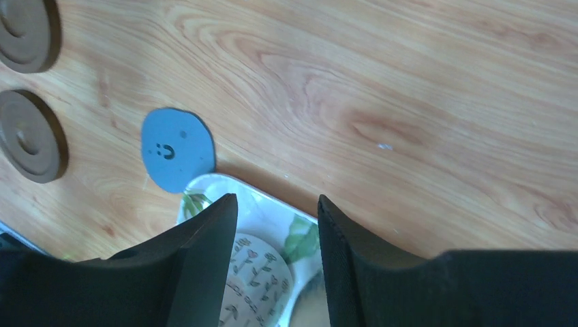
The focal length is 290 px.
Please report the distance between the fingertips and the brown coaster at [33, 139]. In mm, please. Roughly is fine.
About 343 mm.
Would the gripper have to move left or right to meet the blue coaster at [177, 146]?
Left.
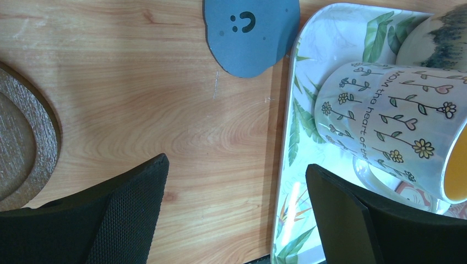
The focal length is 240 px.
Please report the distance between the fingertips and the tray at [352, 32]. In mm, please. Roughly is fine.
About 180 mm.
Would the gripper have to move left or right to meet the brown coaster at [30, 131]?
Left.
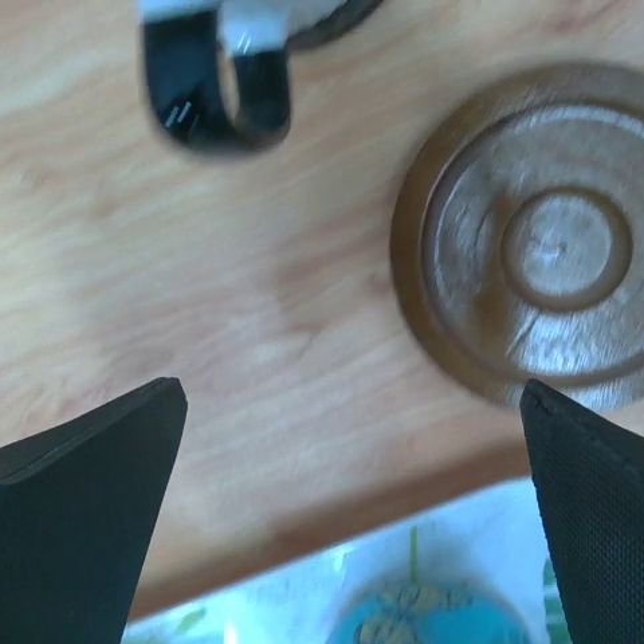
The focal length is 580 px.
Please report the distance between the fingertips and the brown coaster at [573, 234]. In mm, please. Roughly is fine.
About 93 mm.
